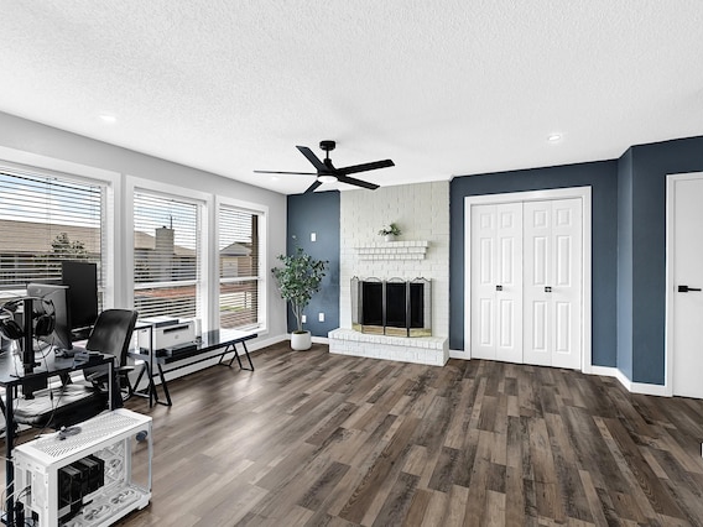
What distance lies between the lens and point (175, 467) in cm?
231

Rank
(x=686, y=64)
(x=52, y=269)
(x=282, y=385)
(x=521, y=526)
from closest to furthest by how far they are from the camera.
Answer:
(x=521, y=526)
(x=686, y=64)
(x=52, y=269)
(x=282, y=385)

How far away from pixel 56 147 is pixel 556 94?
4075 millimetres

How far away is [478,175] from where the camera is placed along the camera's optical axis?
4.81 metres

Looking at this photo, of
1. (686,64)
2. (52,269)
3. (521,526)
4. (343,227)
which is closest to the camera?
(521,526)

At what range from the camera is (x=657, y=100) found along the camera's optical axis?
103 inches

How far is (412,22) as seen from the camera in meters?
1.74

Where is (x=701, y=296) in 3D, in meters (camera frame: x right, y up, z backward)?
(3.32, -0.31, -3.35)

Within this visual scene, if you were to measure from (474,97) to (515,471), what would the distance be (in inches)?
100

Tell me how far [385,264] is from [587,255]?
2571mm

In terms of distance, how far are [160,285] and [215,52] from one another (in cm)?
287

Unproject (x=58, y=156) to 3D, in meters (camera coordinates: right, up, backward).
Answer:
(-2.58, 0.94, -3.10)

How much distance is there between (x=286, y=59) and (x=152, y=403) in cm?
320

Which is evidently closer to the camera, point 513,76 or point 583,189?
point 513,76

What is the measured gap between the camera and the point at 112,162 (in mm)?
3502

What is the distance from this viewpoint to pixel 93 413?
2.21 metres

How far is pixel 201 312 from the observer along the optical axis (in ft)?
15.0

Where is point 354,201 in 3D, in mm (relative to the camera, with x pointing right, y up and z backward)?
(49, 981, -5531)

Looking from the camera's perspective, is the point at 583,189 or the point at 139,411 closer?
the point at 139,411

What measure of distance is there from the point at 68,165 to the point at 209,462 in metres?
2.83

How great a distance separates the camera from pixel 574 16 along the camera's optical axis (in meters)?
1.69

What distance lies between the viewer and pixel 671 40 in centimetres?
189

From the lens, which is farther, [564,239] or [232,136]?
[564,239]
